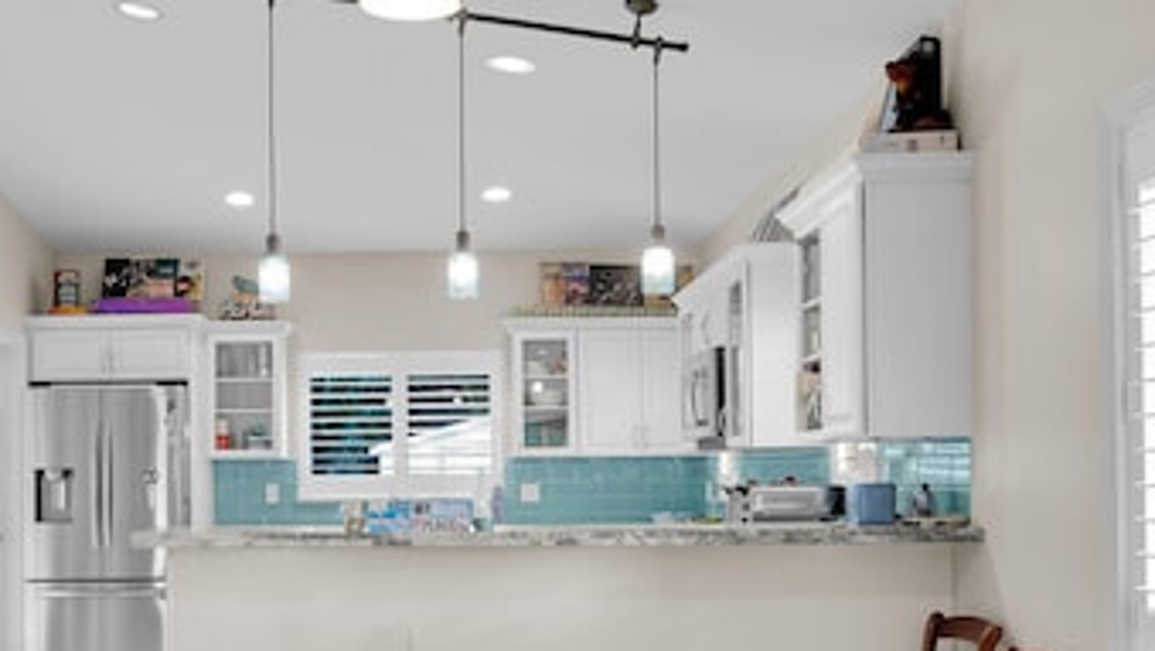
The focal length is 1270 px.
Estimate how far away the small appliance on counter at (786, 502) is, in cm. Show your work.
Edge pixels: (726, 505), (832, 501)
Physical span: about 39.4 cm
Span in pixels = sqrt((832 - 726)^2 + (505 - 501)^2) = 106 px
Distance from the camera = focal length * physical span / span in pixels = 1270 * 39.4 / 106 = 472.1 cm
